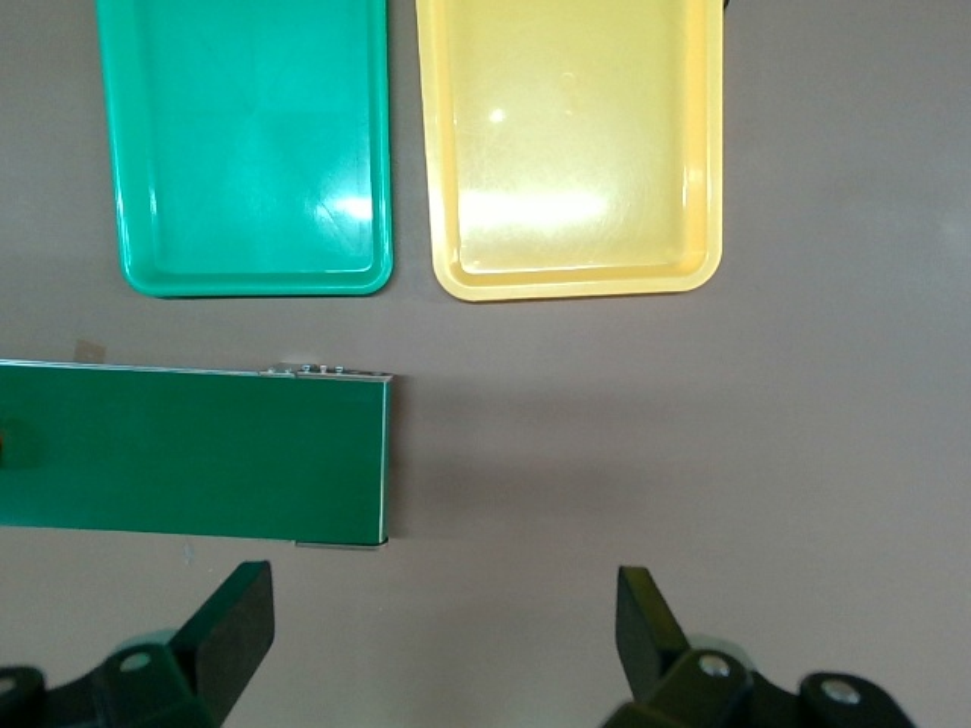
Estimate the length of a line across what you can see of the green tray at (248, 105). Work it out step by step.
Physical span ≈ 25.0 cm
Opposite edges: (111, 149), (387, 143)
Apparent span = √((387 − 111)² + (149 − 143)²) = 276 px
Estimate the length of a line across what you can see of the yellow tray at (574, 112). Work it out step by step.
Physical span ≈ 26.4 cm
Opposite edges: (427, 150), (719, 150)
Apparent span = 719 − 427 = 292 px
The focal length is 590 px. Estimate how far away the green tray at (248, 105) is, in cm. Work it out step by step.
Depth = focal length × physical span ÷ apparent span = 590 × 25.0 ÷ 276 = 53.4 cm
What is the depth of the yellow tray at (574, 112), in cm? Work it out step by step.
Depth = focal length × physical span ÷ apparent span = 590 × 26.4 ÷ 292 = 53.3 cm
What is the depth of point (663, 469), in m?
0.587
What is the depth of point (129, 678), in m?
0.100
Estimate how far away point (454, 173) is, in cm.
54.9
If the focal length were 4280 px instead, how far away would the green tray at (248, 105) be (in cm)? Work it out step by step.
Depth = focal length × physical span ÷ apparent span = 4280 × 25.0 ÷ 276 = 387.7 cm
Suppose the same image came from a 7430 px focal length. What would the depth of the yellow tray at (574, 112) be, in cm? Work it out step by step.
Depth = focal length × physical span ÷ apparent span = 7430 × 26.4 ÷ 292 = 671.8 cm
